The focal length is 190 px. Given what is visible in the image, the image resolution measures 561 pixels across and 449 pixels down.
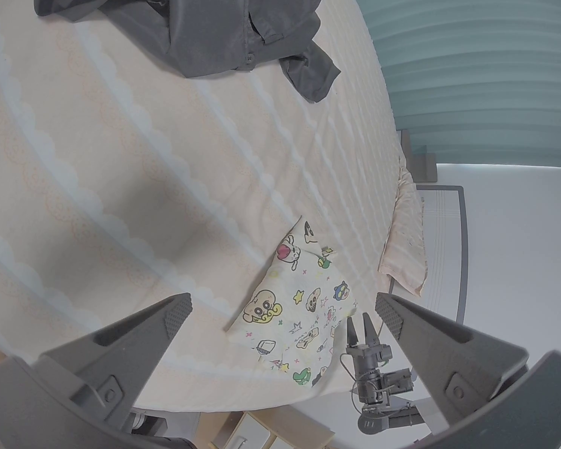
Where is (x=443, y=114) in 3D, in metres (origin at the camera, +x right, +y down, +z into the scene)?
(1.210, -0.784, 1.026)

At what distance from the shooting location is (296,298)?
0.863 ft

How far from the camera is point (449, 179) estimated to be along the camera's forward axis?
122.7 centimetres

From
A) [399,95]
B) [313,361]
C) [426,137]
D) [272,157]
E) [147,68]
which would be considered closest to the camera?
[147,68]

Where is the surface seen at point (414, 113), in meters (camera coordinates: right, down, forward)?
(1.033, -0.824, 1.149)

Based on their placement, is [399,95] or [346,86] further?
[399,95]

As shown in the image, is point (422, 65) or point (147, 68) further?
point (422, 65)

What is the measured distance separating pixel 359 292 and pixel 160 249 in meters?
0.61

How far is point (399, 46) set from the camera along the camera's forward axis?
79.9 cm

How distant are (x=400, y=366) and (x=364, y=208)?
85.9 centimetres

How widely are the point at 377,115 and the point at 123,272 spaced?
0.90 metres

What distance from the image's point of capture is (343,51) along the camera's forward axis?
0.41 m

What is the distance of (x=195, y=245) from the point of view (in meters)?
0.18

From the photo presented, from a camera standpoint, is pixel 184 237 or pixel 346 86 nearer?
pixel 184 237

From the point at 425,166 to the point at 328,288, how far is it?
1607 millimetres

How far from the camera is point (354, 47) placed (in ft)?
1.55

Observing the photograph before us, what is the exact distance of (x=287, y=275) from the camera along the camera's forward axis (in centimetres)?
25.0

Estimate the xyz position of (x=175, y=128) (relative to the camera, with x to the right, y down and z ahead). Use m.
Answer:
(-0.098, -0.087, 0.155)

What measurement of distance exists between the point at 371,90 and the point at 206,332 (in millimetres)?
878

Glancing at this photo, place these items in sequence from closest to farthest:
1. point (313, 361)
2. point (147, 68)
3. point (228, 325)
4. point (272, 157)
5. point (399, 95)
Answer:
point (147, 68) < point (228, 325) < point (272, 157) < point (313, 361) < point (399, 95)

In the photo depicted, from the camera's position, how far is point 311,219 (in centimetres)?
33.7

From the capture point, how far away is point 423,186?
1302 millimetres

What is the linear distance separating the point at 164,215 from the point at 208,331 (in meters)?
0.14
